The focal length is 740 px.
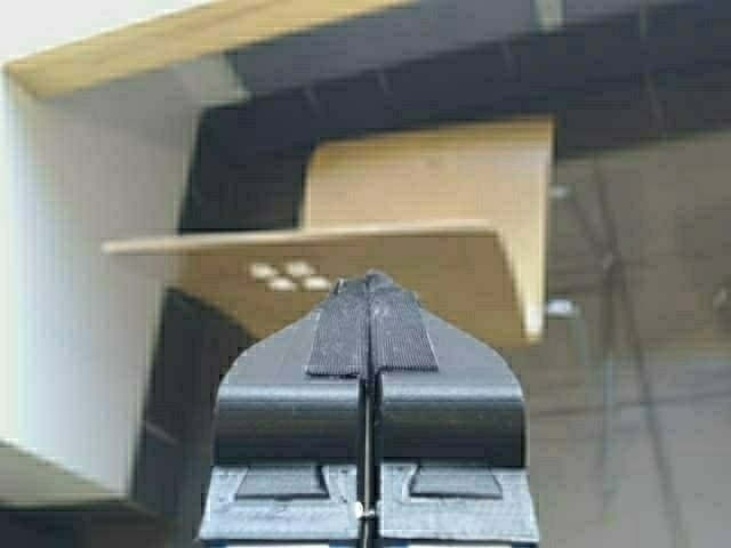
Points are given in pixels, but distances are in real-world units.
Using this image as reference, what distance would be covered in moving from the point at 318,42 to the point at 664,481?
40.79 inches

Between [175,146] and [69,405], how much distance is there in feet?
1.975

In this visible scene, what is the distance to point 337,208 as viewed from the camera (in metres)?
1.110

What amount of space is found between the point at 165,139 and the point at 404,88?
20.12 inches

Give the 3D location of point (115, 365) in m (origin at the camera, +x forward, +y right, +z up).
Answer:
(1.302, -0.504, -0.201)

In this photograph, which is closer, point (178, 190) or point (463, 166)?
point (463, 166)

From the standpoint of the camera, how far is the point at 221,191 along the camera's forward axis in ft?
5.354

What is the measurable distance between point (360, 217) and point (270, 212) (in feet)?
1.760

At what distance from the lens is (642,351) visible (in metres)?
1.250

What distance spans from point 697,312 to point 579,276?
21.3cm

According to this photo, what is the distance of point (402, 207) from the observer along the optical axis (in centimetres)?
108.2

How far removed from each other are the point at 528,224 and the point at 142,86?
2.835ft

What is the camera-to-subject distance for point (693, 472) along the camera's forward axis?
112.7 cm

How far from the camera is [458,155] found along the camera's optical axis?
1.098 meters

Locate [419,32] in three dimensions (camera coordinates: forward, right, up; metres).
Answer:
(1.471, 0.038, 0.441)

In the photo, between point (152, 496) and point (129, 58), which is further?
point (152, 496)

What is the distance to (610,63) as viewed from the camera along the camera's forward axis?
148.2 cm

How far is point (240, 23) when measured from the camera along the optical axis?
35.25 inches

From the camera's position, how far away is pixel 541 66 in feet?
4.951

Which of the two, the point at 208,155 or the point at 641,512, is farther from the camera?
the point at 208,155

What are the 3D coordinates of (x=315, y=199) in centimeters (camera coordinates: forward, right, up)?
(113.4, -13.0, 8.3)
